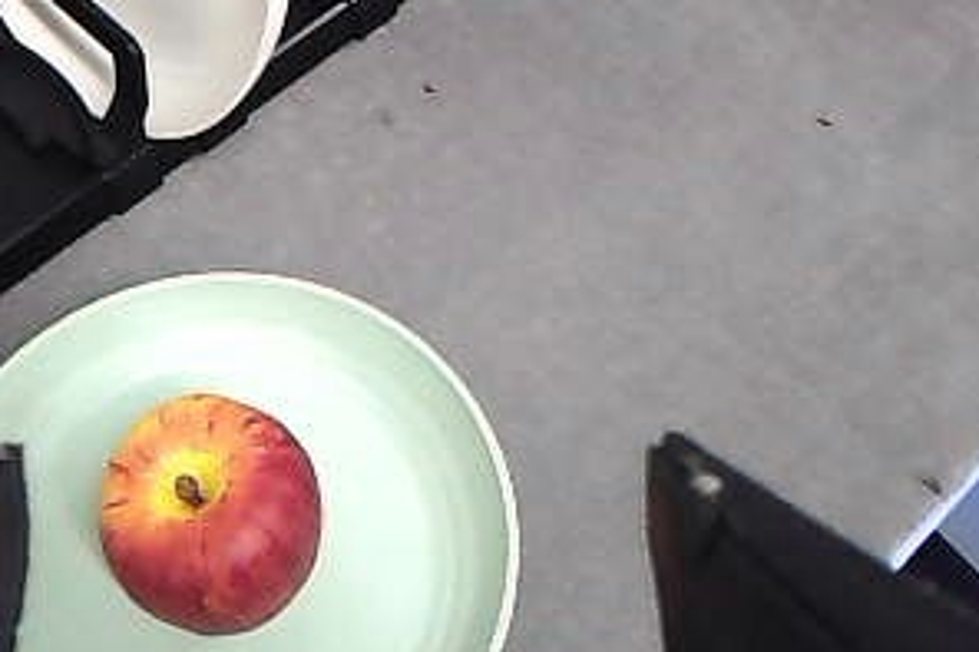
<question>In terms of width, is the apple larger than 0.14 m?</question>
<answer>no</answer>
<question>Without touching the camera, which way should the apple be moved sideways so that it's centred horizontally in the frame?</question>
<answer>right</answer>
